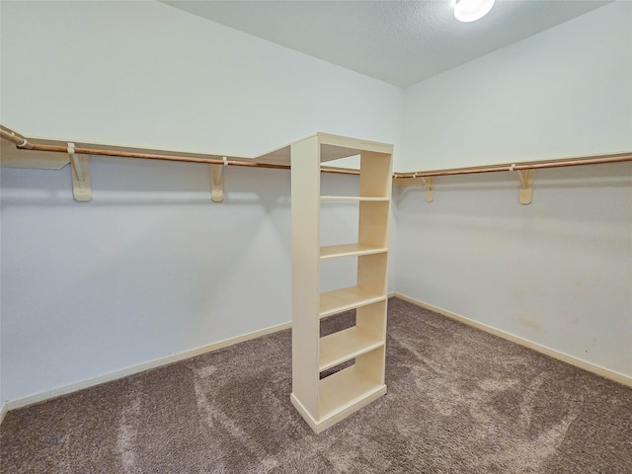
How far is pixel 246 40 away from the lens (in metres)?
2.08

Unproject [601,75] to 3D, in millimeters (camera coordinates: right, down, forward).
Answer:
(1971, -1113, 1816)

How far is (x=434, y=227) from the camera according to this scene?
9.62ft

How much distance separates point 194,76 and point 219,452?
2360 mm

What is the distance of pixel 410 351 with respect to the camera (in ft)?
7.25

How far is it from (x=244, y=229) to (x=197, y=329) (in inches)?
35.0

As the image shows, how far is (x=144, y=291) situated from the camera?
191cm

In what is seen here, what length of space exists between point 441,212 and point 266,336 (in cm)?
221

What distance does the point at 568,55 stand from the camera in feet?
6.35

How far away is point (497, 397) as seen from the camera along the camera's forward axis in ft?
5.55

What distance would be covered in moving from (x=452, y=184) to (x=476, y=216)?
1.36ft

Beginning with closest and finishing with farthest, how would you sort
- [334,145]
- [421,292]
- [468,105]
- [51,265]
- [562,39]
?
[334,145] < [51,265] < [562,39] < [468,105] < [421,292]

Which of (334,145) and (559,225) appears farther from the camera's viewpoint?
(559,225)

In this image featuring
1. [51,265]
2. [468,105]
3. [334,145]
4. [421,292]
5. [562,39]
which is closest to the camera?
[334,145]

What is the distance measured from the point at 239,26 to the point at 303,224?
1718 millimetres

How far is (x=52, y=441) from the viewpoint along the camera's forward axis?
1.37 metres

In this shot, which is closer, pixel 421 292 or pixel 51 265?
pixel 51 265

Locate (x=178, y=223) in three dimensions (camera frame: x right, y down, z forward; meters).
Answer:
(-1.04, -0.10, 1.98)

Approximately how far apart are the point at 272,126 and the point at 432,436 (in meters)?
2.41

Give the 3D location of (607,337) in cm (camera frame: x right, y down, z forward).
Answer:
(209, 72, 189)

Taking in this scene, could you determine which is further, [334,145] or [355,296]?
[355,296]

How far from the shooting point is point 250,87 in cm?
214

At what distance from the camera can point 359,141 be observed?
1377mm
